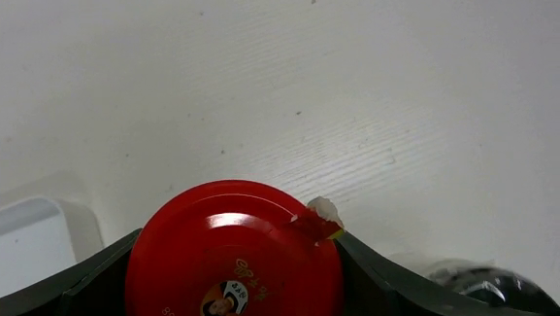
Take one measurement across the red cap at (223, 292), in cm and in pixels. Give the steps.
True size ≈ 6.1 cm
Edges: (125, 292), (342, 292)
Size in pixels = 342 - 125 = 217 px
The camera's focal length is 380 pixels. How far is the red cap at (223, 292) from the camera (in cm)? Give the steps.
Depth = focal length * true size / size in pixels = 380 * 6.1 / 217 = 10.7 cm
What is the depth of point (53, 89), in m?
0.290
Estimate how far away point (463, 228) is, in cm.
25.7
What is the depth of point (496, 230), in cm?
25.5
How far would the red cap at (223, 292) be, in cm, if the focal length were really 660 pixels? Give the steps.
Depth = focal length * true size / size in pixels = 660 * 6.1 / 217 = 18.6 cm
